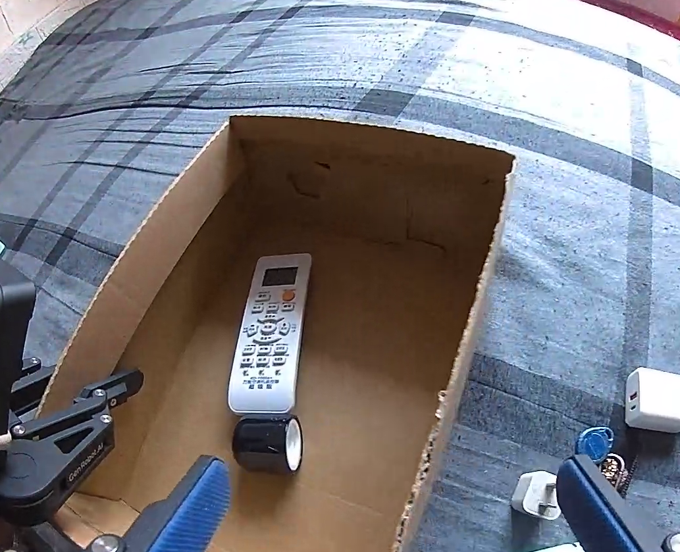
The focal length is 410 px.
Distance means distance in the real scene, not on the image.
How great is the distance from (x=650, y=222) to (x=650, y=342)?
14.0 cm

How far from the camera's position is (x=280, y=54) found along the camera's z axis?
58.7 centimetres

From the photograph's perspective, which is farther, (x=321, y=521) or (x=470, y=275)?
(x=470, y=275)

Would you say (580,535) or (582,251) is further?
(582,251)

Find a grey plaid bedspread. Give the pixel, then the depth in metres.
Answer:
[601, 150], 0.377 metres

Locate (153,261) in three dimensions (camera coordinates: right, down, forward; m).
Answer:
(-0.127, -0.014, 0.256)

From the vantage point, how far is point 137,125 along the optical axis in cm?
54.5

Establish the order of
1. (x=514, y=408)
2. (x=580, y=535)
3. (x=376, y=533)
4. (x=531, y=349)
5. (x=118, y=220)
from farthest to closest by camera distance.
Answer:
(x=118, y=220)
(x=531, y=349)
(x=514, y=408)
(x=376, y=533)
(x=580, y=535)

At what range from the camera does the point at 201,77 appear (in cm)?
59.4

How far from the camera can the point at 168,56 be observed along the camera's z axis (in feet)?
2.221

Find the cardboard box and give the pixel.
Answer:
[472,308]

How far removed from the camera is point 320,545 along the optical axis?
8.63 inches

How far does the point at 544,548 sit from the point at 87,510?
29.6cm

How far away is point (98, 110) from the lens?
2.031 feet

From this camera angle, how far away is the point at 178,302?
0.297 m

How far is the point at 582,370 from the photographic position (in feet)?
0.833

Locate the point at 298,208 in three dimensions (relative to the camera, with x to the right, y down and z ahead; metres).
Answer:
(-0.037, -0.059, 0.355)

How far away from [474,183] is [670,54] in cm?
69.0

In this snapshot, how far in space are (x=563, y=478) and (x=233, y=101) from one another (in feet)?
1.885
